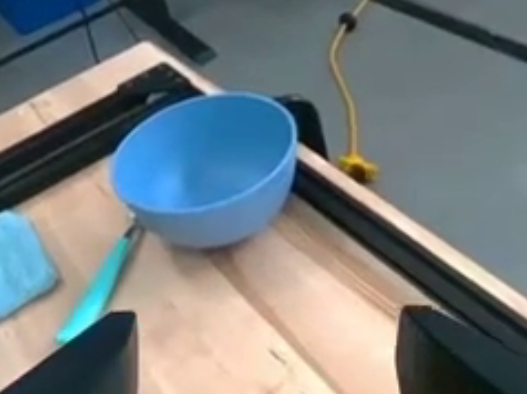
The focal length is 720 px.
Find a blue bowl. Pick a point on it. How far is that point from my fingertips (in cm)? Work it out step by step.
Where the fingertips would meet: at (266, 336), depth ≈ 10.9 cm
Blue bowl: at (207, 160), depth ≈ 63.3 cm
Ahead = object depth - fingertip depth = 63.3 - 10.9 = 52.4 cm
Right of the fingertips ≈ -0.1 cm
Down from the fingertips ≈ -6.5 cm
Straight-line distance = √(ahead² + right² + down²) = √(52.4² + (-0.1)² + (-6.5)²) = 52.8 cm
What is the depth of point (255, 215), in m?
0.54
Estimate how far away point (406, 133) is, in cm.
201.8
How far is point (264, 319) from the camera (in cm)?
51.7
